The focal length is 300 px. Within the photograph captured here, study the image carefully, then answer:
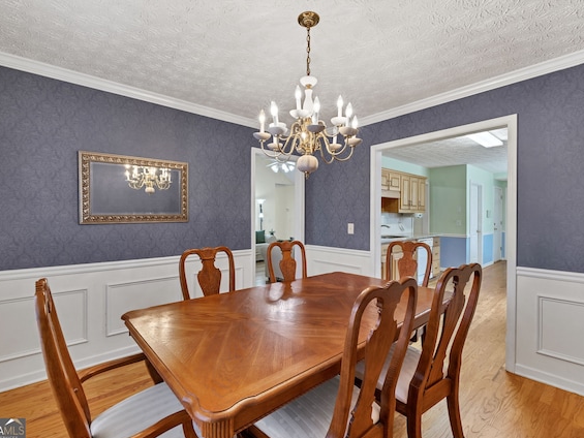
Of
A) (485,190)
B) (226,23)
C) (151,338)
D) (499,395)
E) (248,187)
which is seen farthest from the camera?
(485,190)

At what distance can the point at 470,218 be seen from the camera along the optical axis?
6.23 meters

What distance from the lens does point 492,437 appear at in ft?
5.67

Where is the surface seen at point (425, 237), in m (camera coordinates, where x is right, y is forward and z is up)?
(2.52, 5.64, -0.34)

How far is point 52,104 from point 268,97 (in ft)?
5.76

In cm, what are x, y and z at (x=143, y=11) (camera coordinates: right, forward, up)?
(-83, 167, 116)

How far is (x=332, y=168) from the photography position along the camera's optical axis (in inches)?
152

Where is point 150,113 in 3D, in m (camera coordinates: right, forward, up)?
(-1.35, 2.83, 1.01)

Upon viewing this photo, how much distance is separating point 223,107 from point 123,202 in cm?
139

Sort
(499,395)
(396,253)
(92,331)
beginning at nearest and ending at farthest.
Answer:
(499,395) < (92,331) < (396,253)

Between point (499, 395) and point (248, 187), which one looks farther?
point (248, 187)

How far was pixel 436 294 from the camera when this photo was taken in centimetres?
123

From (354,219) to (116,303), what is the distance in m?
2.63

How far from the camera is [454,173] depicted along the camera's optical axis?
6390 millimetres

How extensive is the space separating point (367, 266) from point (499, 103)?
1993mm

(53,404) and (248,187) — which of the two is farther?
(248,187)

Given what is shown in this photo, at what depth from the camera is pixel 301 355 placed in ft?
3.66

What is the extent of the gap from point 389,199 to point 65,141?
4.94 metres

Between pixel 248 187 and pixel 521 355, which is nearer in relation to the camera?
pixel 521 355

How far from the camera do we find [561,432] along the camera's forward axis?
1.77 m

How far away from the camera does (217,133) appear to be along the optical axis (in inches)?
130

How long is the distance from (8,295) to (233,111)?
2492mm

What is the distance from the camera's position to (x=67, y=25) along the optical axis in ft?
5.85
